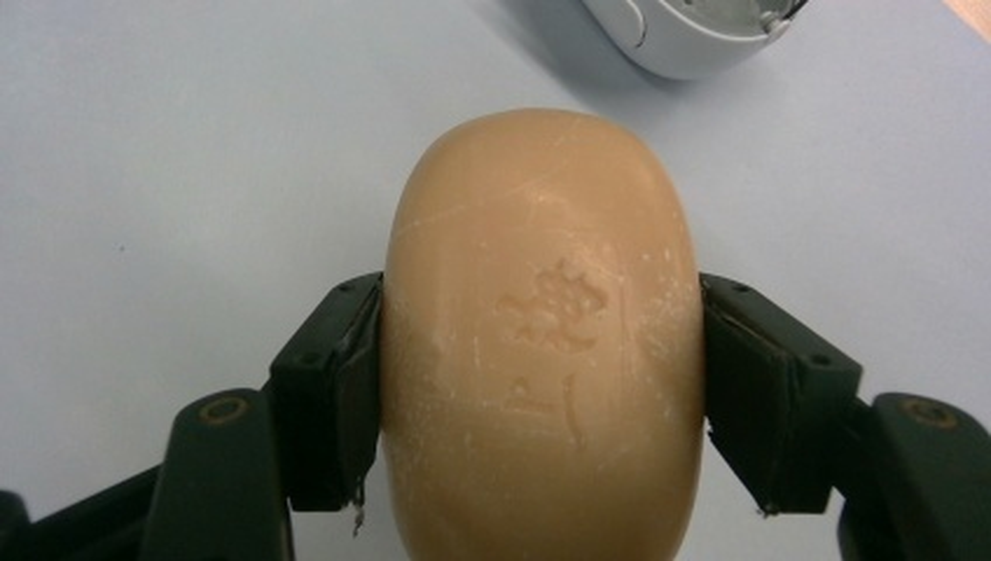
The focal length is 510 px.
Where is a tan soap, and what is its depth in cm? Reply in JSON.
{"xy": [541, 309], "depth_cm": 7.6}
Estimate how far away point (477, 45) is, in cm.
22.1
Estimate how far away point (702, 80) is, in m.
0.232
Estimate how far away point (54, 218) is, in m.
0.182
